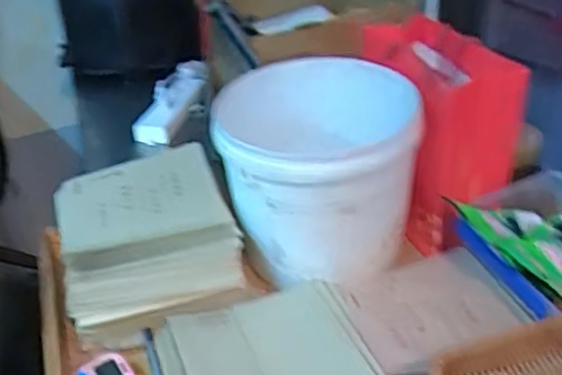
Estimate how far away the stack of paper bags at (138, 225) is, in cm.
73.9
